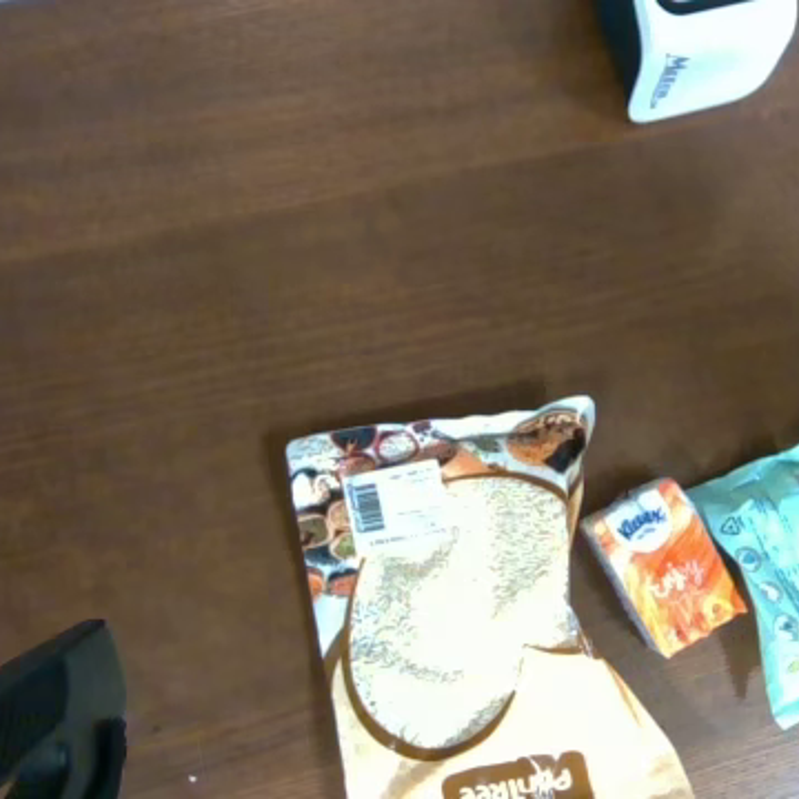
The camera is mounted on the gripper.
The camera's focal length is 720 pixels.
Input: Find the true width of the printed white label near (x=400, y=518). Use m. Return JSON.
Output: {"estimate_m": 0.048}
